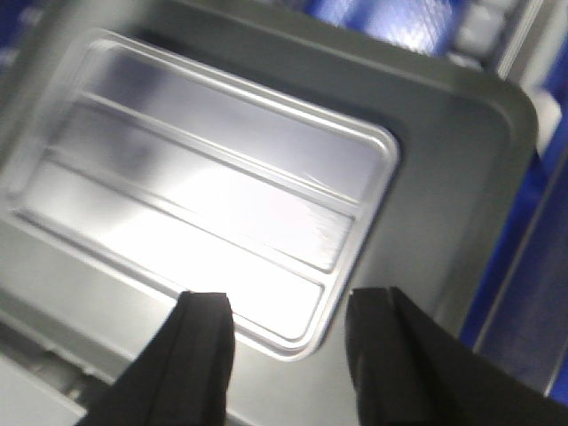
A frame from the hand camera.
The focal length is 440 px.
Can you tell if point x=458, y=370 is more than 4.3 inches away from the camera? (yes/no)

no

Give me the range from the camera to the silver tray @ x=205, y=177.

11.3 inches

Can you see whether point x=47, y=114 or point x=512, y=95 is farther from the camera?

point x=47, y=114

